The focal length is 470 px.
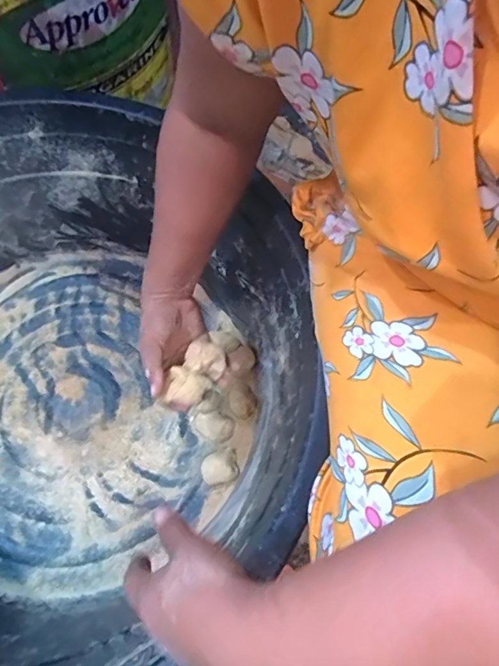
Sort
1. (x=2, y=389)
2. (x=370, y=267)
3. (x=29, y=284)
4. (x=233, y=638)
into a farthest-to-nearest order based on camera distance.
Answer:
(x=29, y=284) > (x=2, y=389) > (x=370, y=267) > (x=233, y=638)

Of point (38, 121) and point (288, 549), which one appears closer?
point (288, 549)

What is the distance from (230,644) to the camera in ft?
0.778

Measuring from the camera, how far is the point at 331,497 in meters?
0.366

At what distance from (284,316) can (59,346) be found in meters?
0.394

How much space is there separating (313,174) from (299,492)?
64.9 cm

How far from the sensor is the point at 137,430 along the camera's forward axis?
0.705 m

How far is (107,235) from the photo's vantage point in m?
0.791

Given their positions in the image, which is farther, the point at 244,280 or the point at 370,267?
the point at 244,280

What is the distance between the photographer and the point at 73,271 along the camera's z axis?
0.800 meters

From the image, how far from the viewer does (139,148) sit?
634 mm

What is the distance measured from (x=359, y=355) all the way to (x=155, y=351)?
259 mm

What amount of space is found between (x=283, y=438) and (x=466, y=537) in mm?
326

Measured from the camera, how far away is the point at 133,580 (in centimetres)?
31.6

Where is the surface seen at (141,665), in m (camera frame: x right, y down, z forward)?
(-0.091, 0.280, 0.395)

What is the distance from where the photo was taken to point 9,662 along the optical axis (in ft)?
1.558

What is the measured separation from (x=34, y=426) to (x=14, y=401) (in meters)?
0.053

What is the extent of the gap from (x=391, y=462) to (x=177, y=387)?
28.2 cm

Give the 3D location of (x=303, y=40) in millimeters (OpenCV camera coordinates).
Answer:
(26, -138, 222)

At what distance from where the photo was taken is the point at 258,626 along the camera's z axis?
0.230 metres

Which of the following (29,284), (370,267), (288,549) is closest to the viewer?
(370,267)

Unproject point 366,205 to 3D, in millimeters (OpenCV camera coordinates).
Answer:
(64, -69, 256)

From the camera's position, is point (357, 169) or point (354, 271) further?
point (354, 271)
